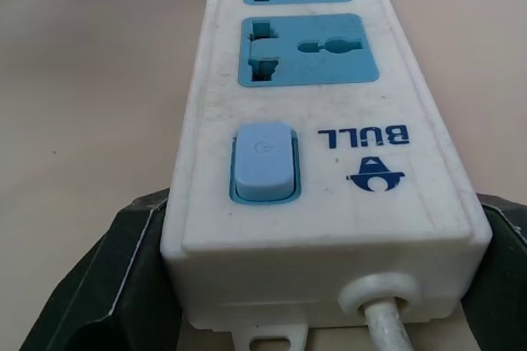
Name the smaller of the two real objects: the power strip or the blue switch.
[a] the power strip
[b] the blue switch
[b]
In camera-relative terms, what left/right, up/down and forward/back movement carries the power strip at (x=322, y=201) to the position of the blue switch at (x=264, y=154)? I need it in cm.
1.0 cm left; 0.8 cm up; 0.3 cm forward
